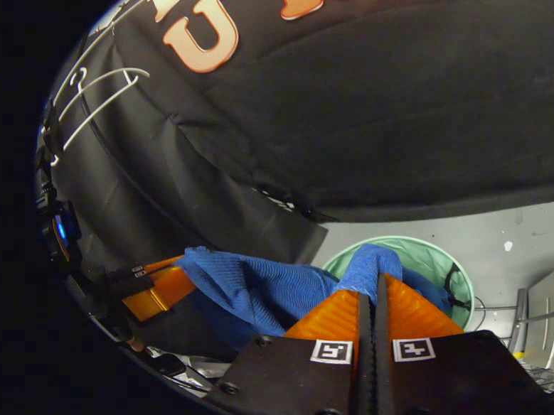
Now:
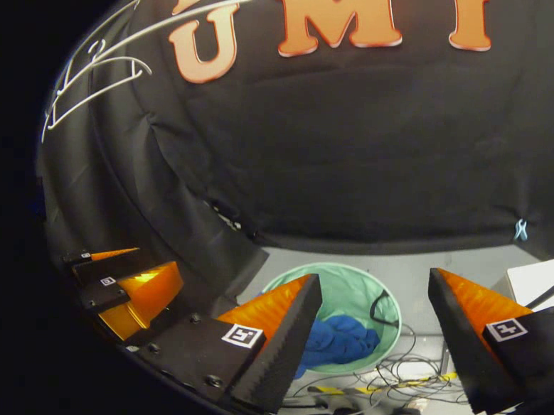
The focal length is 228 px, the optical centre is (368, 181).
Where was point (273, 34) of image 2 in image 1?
[270, 4]
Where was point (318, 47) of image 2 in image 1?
[325, 3]
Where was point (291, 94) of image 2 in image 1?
[312, 55]
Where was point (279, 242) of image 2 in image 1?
[336, 216]
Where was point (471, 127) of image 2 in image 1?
[523, 63]
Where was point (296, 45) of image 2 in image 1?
[299, 6]
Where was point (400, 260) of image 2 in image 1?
[466, 221]
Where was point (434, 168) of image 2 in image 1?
[493, 113]
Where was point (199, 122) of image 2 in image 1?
[224, 109]
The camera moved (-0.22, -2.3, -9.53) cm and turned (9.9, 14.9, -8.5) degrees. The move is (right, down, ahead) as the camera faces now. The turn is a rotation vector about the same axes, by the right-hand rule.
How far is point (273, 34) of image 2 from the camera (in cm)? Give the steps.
Match in image 1: (270, 4)
Lens distortion: too large to triangulate
Depth ≈ 49.2 cm
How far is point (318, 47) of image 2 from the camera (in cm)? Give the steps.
Match in image 1: (325, 3)
Lens distortion: too large to triangulate
Depth ≈ 54.4 cm
